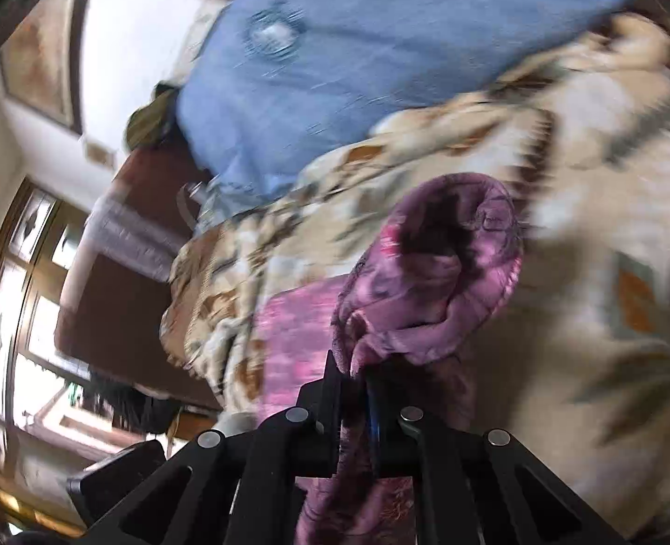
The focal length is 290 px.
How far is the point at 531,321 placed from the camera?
0.551 feet

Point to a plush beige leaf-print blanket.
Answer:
[599, 225]

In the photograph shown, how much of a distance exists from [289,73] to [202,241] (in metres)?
0.475

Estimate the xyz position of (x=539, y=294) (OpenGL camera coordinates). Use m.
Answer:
(0.148, -0.015, -0.169)

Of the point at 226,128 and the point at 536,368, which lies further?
the point at 226,128

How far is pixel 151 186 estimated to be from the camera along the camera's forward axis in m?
0.753

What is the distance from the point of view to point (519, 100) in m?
0.252

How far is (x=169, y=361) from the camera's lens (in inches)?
28.99

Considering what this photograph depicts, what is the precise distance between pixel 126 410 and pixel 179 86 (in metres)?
1.535

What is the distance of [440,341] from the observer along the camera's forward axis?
9.2 centimetres

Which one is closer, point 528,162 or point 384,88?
point 528,162

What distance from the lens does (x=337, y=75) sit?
15.73 inches

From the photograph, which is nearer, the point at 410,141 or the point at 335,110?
the point at 410,141

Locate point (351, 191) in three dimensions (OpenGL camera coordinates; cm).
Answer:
(2.6, 13.3, -45.9)

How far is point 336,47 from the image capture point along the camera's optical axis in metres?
0.359

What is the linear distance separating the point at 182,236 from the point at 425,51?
811 mm

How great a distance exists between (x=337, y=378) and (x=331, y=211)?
0.405 m

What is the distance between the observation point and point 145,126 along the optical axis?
72.8 cm
